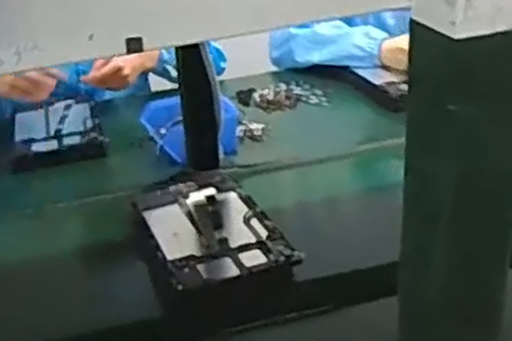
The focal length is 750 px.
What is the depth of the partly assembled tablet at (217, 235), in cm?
94.5
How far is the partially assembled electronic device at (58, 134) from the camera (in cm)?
124.9
